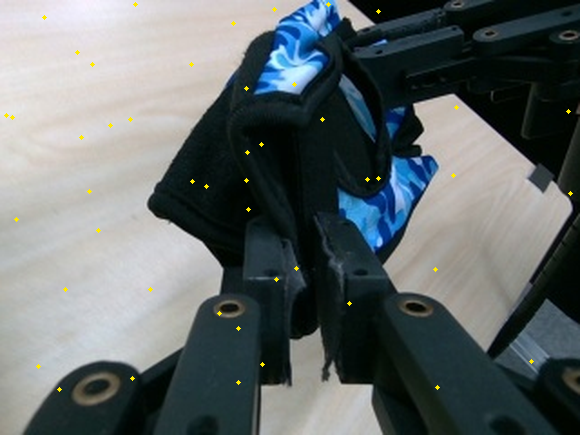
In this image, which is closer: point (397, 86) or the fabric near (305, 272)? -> fabric near (305, 272)
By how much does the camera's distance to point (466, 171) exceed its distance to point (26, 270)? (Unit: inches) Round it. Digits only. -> 8
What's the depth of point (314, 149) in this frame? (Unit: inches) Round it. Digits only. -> 4
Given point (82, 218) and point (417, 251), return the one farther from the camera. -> point (417, 251)
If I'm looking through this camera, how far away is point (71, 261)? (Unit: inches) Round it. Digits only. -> 7
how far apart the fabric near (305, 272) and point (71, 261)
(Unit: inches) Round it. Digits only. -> 6
